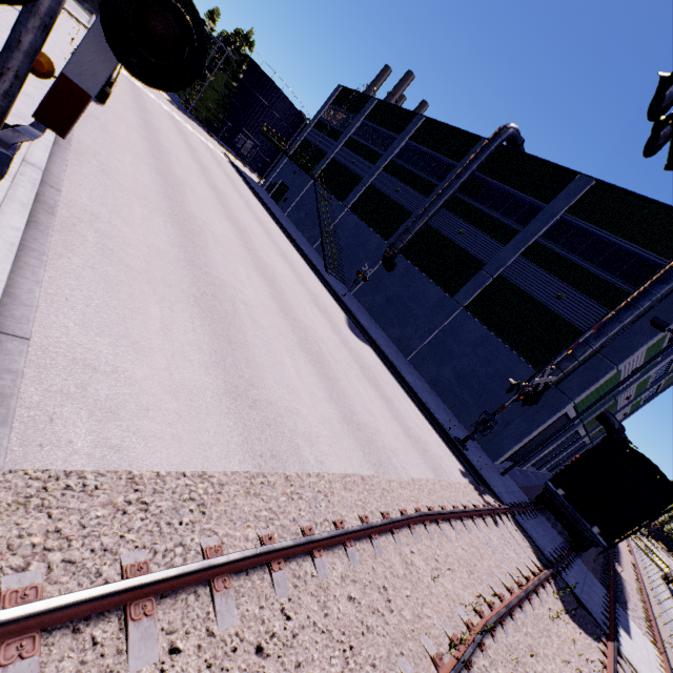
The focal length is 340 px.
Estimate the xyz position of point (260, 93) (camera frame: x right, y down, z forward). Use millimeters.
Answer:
(-11923, -38071, 52625)

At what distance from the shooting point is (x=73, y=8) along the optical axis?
4478 centimetres

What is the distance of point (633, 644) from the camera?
1164 cm

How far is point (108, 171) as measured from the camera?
1038cm

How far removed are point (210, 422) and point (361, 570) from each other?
3.27m

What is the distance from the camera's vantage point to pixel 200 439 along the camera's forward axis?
501 centimetres

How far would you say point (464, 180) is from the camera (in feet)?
76.8

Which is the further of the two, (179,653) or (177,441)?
(177,441)

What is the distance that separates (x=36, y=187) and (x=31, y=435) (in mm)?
5418

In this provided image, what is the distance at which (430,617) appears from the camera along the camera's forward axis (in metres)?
5.50

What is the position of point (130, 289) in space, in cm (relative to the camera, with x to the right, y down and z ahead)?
(-402, -92, 659)

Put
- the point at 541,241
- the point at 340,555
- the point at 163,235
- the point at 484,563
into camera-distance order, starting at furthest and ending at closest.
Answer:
the point at 541,241, the point at 163,235, the point at 484,563, the point at 340,555

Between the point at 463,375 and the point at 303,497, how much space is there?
55.3 ft

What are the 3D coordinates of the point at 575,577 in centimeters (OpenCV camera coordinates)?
(899, 907, 1265)

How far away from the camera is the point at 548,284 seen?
62.4 feet

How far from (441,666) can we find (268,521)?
3293mm

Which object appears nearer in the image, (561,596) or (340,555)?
(340,555)

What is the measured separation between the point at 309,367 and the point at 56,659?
8.02 meters

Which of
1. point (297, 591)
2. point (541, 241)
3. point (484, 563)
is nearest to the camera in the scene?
point (297, 591)

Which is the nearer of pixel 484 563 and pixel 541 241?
pixel 484 563

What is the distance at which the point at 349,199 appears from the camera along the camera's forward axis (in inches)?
1250

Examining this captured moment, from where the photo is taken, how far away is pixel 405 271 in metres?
25.3

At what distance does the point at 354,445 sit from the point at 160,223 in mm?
8667
